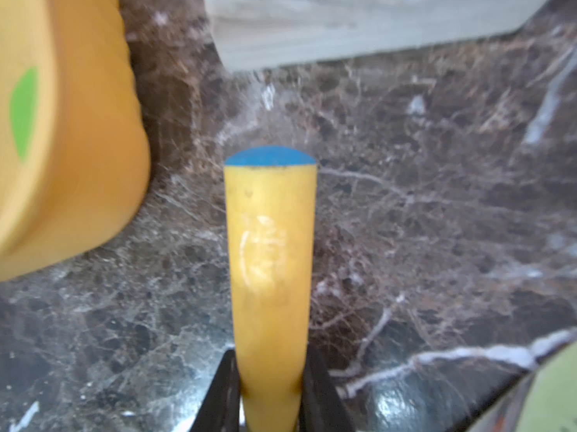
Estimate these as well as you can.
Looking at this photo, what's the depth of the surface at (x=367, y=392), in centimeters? Roughly 11.5 centimeters
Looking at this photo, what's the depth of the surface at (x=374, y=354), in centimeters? Roughly 11.6 centimeters
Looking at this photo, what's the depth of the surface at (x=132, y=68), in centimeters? Roughly 13.5 centimeters
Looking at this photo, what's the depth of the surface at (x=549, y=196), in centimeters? Roughly 11.6 centimeters
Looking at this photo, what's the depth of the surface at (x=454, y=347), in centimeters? Roughly 11.4 centimeters
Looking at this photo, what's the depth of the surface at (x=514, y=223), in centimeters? Roughly 11.6 centimeters
